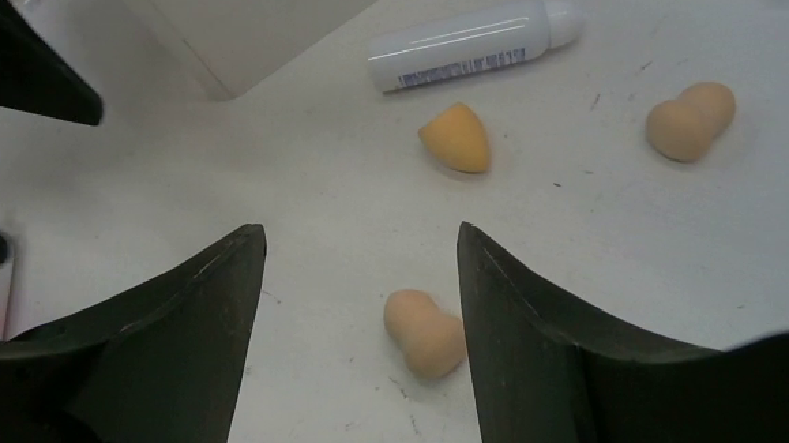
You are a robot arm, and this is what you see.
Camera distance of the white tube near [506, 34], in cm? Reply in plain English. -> The white tube near [506, 34] appears at a camera distance of 37.4 cm.
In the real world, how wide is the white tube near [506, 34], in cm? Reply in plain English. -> The breadth of the white tube near [506, 34] is about 4.1 cm.
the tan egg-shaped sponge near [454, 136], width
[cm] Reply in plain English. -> The width of the tan egg-shaped sponge near [454, 136] is 3.6 cm.
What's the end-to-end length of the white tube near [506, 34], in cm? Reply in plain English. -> The estimate for the length of the white tube near [506, 34] is 15.4 cm.
